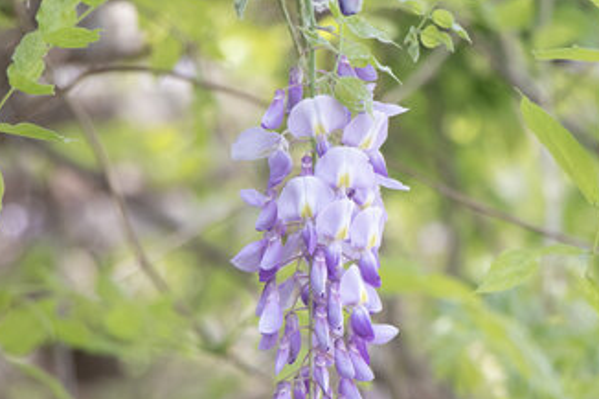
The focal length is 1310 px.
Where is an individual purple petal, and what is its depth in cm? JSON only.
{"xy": [316, 116], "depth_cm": 55.1}
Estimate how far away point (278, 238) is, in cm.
57.5
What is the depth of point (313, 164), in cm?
56.8
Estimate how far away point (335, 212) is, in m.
0.553
